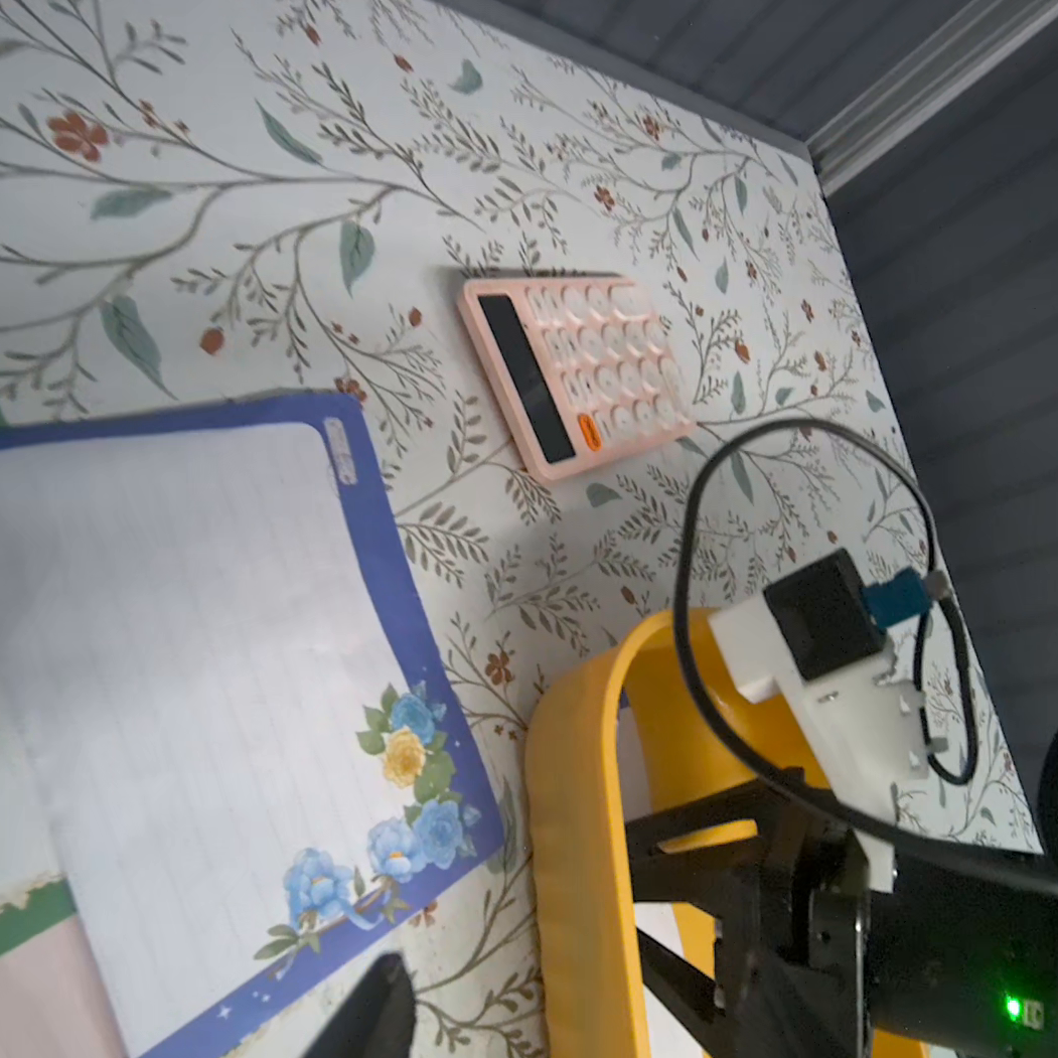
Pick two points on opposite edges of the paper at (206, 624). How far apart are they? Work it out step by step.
True span ≈ 16.3 cm
Edges: (141, 434), (326, 972)
Span in pixels = sqrt((326 - 141)^2 + (972 - 434)^2) = 569 px
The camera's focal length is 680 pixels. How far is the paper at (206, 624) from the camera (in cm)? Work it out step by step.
Distance from the camera = focal length * true span / span in pixels = 680 * 16.3 / 569 = 19.5 cm
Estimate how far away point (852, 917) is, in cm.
18.4
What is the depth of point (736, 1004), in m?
0.21
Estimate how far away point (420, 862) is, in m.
0.23
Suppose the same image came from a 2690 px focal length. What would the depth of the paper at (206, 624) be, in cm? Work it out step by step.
Distance from the camera = focal length * true span / span in pixels = 2690 * 16.3 / 569 = 77.1 cm
